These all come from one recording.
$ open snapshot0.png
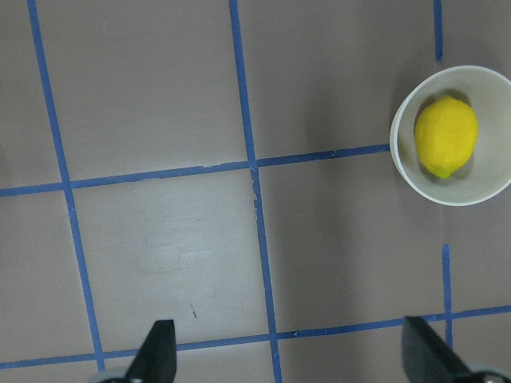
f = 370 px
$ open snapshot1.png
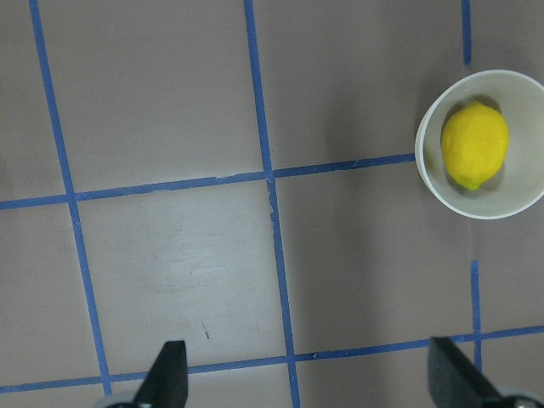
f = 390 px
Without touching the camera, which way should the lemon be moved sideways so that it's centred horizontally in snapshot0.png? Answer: Left.
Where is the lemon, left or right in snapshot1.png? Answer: Right.
